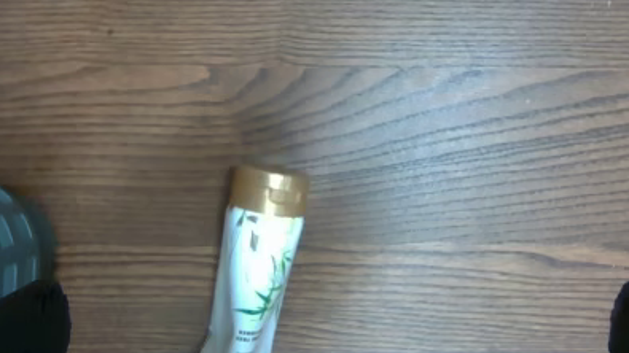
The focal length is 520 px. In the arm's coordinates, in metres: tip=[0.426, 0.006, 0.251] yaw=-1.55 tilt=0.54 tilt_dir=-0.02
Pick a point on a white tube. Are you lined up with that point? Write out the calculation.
White tube: at (269, 190)
Going straight down, the gripper lands at: (323, 208)
Error right in the picture: about -0.032 m
Error up in the picture: about 0.014 m
Picture right, in the arm's axes = (cos(yaw), sin(yaw)) = (cos(-1.55), sin(-1.55)) = (0.021, -1.000)
Picture up, in the arm's axes = (-sin(yaw), cos(yaw)) = (1.000, 0.021)
Move = error right * picture right + error up * picture up = -0.032 * (0.021, -1.000) + 0.014 * (1.000, 0.021) = (0.013, 0.032) m
Goal = tip + move = (0.426, 0.006) + (0.013, 0.032) = (0.439, 0.038) m
Length of the move = sqrt(0.013^2 + 0.032^2) = 0.035 m
Lined up (within 0.02 m)? 0.035 >= 0.02, so no
